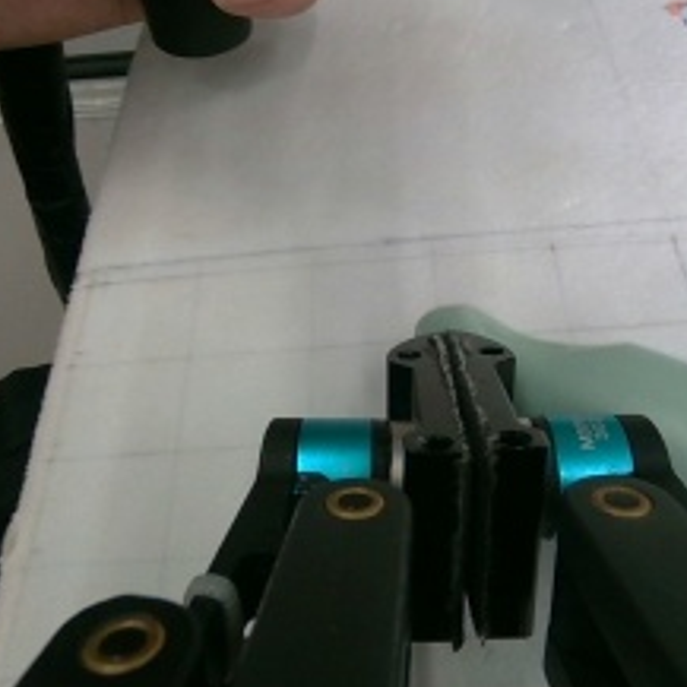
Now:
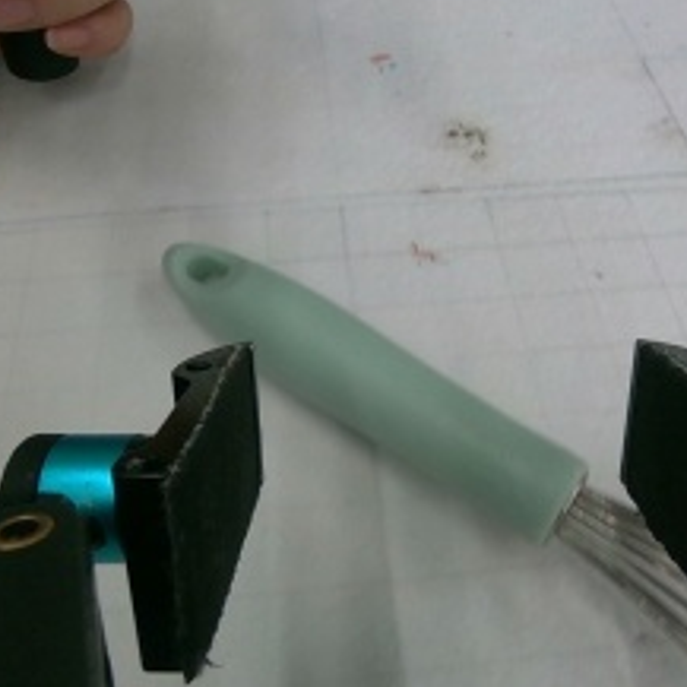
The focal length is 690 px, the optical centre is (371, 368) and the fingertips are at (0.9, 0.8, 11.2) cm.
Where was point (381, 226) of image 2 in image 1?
out of view
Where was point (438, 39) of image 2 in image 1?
out of view
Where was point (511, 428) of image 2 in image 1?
out of view
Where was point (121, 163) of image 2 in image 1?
[313, 173]
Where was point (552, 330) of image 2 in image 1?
out of view
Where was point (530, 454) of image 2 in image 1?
out of view
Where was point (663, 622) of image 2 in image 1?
out of view
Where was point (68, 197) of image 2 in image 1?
[242, 225]
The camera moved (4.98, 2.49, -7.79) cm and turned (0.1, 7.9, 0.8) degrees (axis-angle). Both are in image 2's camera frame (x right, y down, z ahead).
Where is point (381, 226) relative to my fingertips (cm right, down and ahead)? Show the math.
Match in image 1: out of view, so can't triangulate
Depth ≈ 21.7 cm
Right of the camera = (x - centre x) * depth / focal length = (381 - 371) * 21.7 / 690 = 0.3 cm
Down from the camera = (y - centre y) * depth / focal length = (226 - 368) * 21.7 / 690 = -4.5 cm
Offset = (right, down, depth) - fingertips = (0.3, -4.5, 21.7) - (0.9, 0.8, 11.2) = (-0.6, -5.3, 10.5) cm
Between the fingers? no
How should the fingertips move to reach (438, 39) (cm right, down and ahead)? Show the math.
Match in image 1: out of view, so can't triangulate
Depth ≈ 27.0 cm
Right of the camera = (x - centre x) * depth / focal length = (438 - 371) * 27.0 / 690 = 2.6 cm
Down from the camera = (y - centre y) * depth / focal length = (39 - 368) * 27.0 / 690 = -12.9 cm
Offset = (right, down, depth) - fingertips = (2.6, -12.9, 27.0) - (0.9, 0.8, 11.2) = (1.7, -13.7, 15.8) cm
Between the fingers? no
